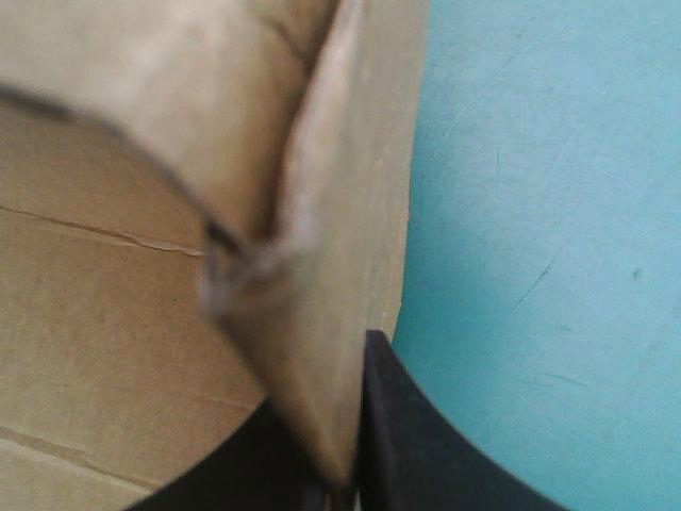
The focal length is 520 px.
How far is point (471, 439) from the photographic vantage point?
9.40 inches

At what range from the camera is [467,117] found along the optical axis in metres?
0.244

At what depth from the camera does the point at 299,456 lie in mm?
71

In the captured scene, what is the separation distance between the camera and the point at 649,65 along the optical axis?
9.07 inches

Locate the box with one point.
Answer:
[106, 308]

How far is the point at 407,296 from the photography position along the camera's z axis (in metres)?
0.247

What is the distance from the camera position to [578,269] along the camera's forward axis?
23.4 cm

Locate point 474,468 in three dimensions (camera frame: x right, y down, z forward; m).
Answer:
(0.018, 0.031, 0.069)

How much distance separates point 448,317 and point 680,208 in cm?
10.9

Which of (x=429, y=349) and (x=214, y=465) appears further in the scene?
(x=429, y=349)

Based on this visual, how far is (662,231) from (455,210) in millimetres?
87

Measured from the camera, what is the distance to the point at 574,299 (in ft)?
0.766

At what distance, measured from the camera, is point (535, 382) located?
0.765ft

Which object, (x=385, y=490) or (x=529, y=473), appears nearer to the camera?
(x=385, y=490)

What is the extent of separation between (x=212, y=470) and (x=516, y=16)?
0.237 metres

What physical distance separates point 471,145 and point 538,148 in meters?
0.029

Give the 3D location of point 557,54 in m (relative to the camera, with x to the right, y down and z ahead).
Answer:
(0.097, -0.079, 0.238)
